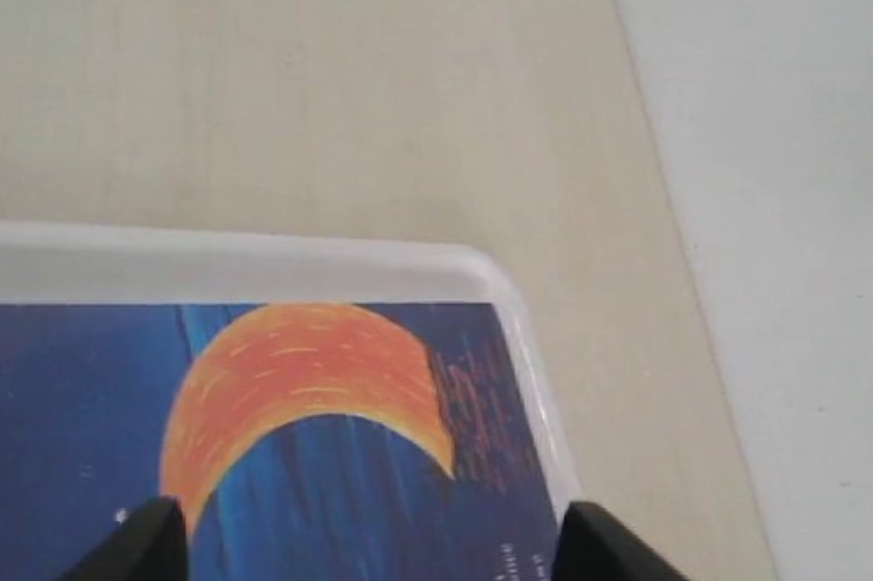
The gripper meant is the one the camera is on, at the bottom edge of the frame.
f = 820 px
How far is it, along the gripper's heading, from the fingertips to the blue book in cm? The blue book is 13.2 cm ahead.
Compared with the jaws, is the blue book on the left or the right? Easy: left.
